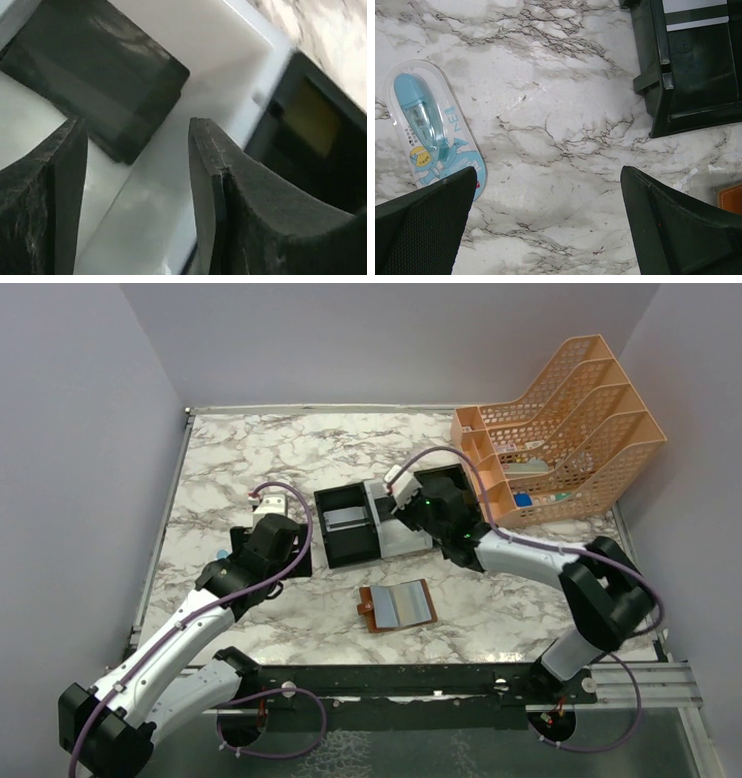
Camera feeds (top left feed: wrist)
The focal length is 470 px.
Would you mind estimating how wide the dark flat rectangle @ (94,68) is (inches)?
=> Roughly 2.4 inches
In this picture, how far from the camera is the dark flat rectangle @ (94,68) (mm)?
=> Roughly 250 millimetres
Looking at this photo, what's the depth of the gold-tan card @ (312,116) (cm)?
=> Roughly 24.1 centimetres
